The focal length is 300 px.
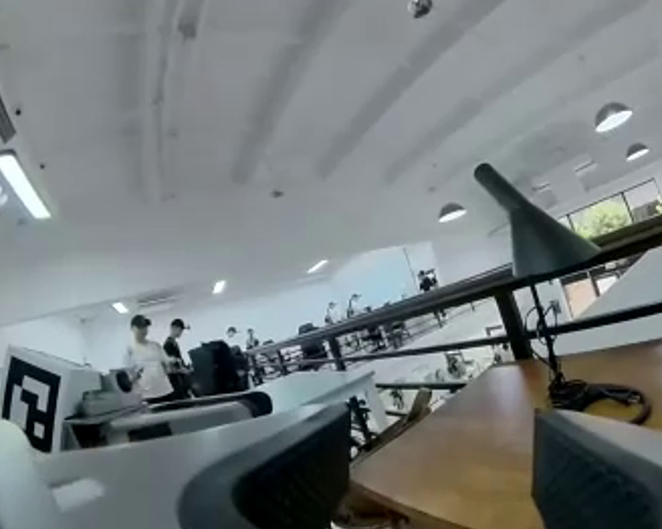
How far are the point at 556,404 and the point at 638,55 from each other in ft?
19.970

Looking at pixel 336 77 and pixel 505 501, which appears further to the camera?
pixel 336 77

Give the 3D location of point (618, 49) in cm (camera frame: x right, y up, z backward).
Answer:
(411.6, 351.0, -270.8)

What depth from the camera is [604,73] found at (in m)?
3.244

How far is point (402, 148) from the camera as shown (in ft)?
18.151

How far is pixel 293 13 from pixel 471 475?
3726 millimetres

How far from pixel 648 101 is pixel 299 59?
654.6 cm

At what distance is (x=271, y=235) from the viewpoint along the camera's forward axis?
6316 mm

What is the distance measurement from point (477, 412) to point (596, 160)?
7617 millimetres

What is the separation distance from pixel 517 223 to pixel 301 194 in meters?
5.822

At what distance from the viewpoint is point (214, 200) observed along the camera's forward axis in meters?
5.662

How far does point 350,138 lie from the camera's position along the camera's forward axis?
5.074m

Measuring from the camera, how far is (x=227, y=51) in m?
2.970

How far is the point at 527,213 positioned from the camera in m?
0.518

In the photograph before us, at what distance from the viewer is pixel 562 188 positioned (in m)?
5.932

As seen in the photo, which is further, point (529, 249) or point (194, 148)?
point (194, 148)

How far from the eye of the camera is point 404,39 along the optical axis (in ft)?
10.379

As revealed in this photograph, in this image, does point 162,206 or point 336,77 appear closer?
point 336,77

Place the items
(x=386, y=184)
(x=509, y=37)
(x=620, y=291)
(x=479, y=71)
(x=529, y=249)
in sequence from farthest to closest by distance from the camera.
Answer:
(x=386, y=184), (x=479, y=71), (x=509, y=37), (x=620, y=291), (x=529, y=249)

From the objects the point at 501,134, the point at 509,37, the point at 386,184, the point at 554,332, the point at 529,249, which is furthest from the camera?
the point at 386,184

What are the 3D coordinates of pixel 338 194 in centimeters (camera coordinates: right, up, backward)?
(11.4, 143.8, -637.3)

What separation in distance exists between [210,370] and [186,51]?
309.9cm

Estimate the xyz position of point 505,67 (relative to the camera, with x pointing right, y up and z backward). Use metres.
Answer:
(2.412, 3.051, -3.588)
